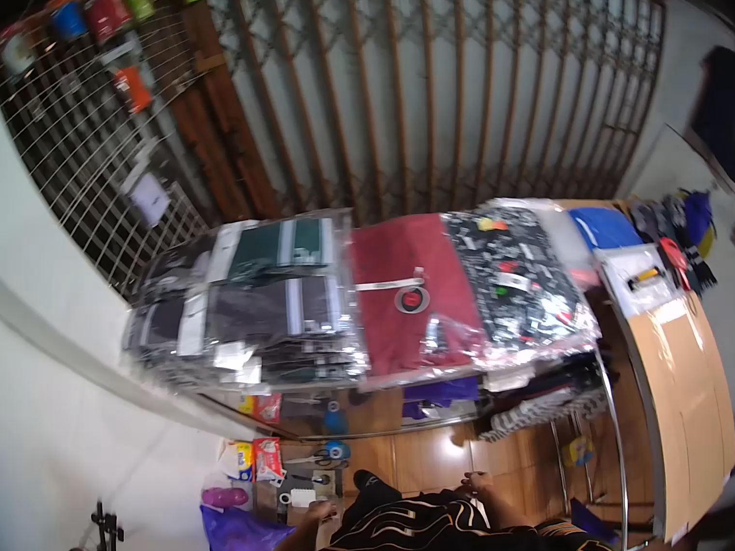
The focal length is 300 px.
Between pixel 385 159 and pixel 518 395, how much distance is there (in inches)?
53.21

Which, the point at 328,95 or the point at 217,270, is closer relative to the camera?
the point at 217,270

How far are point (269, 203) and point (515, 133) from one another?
1.557 metres

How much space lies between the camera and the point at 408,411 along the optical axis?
104.9 cm

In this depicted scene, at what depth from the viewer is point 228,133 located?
1.289 meters

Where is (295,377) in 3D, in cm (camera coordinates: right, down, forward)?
(-13.7, 19.5, 53.2)

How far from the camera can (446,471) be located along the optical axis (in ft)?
4.012

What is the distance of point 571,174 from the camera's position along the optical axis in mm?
1599

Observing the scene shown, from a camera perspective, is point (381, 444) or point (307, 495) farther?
point (381, 444)

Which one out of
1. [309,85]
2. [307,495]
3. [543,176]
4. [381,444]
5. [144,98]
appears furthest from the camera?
[543,176]

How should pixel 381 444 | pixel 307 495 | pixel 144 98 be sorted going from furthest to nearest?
pixel 381 444 → pixel 307 495 → pixel 144 98

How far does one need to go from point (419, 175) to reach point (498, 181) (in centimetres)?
51.8

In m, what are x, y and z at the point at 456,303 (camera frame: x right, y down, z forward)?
(0.176, 0.055, 0.571)

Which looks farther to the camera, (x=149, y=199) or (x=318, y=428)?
(x=318, y=428)

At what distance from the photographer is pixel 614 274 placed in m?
0.681

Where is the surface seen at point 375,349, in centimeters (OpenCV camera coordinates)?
(1.5, 13.9, 54.5)

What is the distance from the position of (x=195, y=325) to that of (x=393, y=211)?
165.1 centimetres

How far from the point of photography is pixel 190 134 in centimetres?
129.9

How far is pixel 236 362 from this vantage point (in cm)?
41.7

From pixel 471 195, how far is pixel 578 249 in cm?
105.1

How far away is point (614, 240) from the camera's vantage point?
849 mm

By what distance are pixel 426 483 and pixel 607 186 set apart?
2.408 metres

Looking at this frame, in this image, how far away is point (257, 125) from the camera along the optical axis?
134.6 cm
